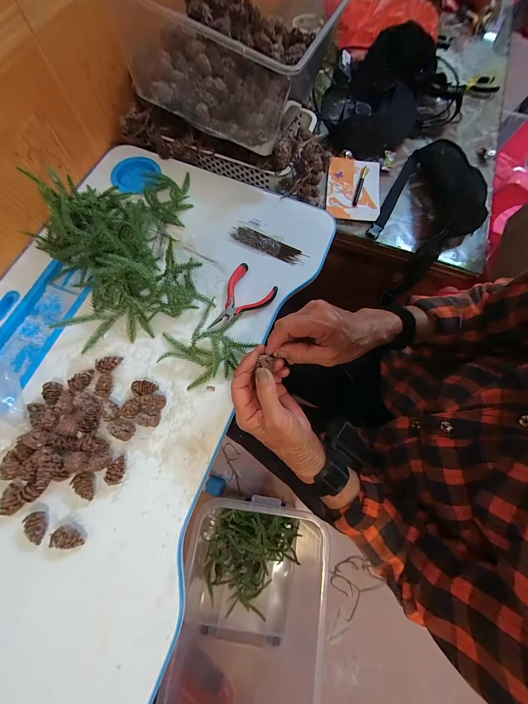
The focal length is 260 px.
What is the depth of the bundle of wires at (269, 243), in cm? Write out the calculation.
Edge pixels: (232, 229), (300, 260)
Actual size: about 13.4 cm
Size in the image = sqrt((300 - 232)^2 + (260 - 229)^2) = 75 px
Depth = focal length * actual size / size in the image = 260 * 13.4 / 75 = 46.5 cm
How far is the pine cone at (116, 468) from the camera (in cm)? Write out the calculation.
Edge pixels: (120, 455), (112, 485)
Actual size: about 4.1 cm
Size in the image = sqrt((120 - 112)^2 + (485 - 455)^2) = 31 px
Depth = focal length * actual size / size in the image = 260 * 4.1 / 31 = 34.4 cm
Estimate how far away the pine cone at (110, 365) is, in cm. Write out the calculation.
Edge pixels: (94, 364), (121, 362)
Actual size: about 4.0 cm
Size in the image = sqrt((121 - 94)^2 + (364 - 362)^2) = 27 px
Depth = focal length * actual size / size in the image = 260 * 4.0 / 27 = 38.5 cm
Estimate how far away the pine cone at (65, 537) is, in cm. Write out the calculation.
Edge pixels: (50, 537), (86, 537)
Actual size: about 4.4 cm
Size in the image = 86 - 50 = 36 px
Depth = focal length * actual size / size in the image = 260 * 4.4 / 36 = 31.8 cm
